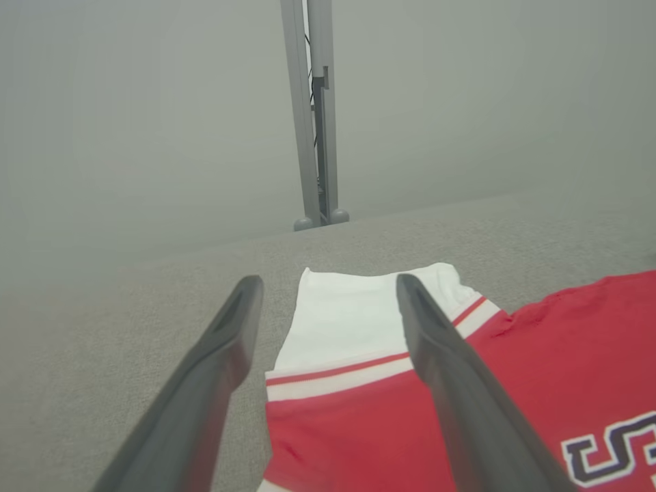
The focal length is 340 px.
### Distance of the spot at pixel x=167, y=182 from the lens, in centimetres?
56.0 cm.

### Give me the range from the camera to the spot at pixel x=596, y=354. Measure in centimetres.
19.1 cm.

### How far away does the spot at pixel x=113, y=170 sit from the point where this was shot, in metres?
0.532 m.

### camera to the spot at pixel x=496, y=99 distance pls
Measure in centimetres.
61.7 cm.

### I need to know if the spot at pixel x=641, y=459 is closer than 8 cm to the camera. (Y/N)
N.

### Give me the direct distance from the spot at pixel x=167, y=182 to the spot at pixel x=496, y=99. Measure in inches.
23.8 in.

